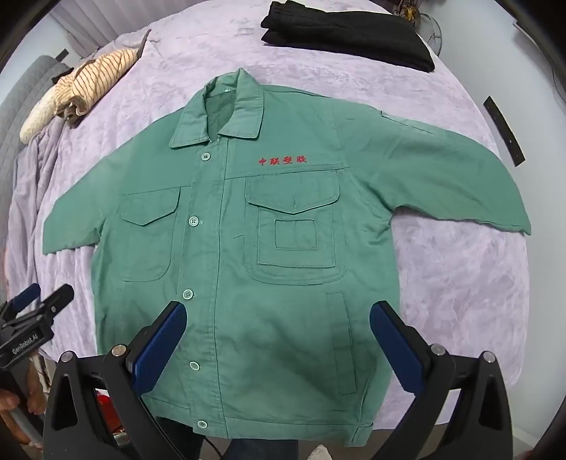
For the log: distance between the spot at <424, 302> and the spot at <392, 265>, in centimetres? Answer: 7.6 centimetres
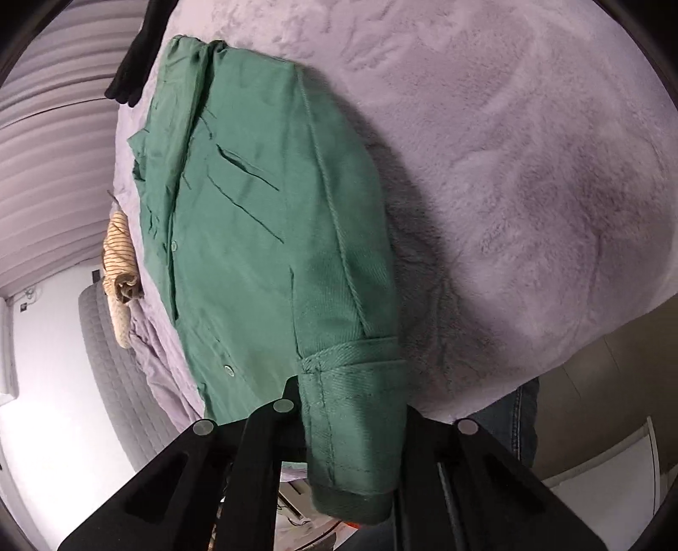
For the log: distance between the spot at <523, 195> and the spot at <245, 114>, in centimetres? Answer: 14.9 centimetres
